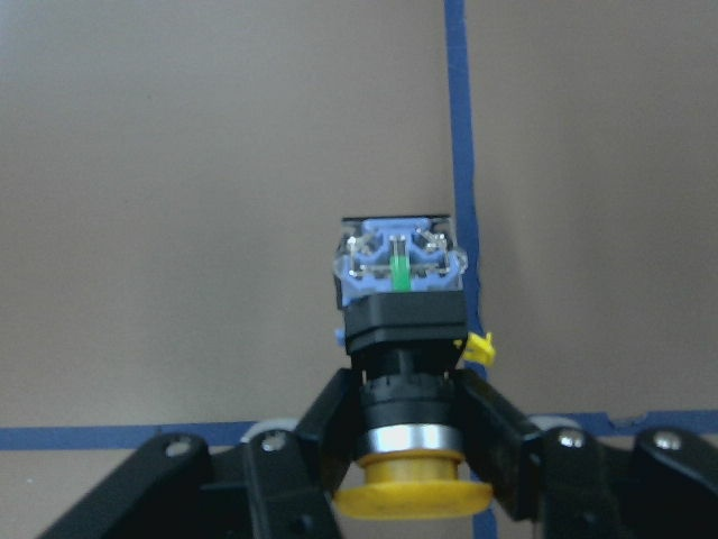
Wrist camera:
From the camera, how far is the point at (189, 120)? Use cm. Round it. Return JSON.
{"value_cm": 24}
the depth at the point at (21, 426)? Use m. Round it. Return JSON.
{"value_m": 0.19}
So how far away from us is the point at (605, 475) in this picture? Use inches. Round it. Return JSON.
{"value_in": 4}
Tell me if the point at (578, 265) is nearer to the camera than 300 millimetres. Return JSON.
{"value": true}
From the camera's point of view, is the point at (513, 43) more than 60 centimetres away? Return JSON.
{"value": false}
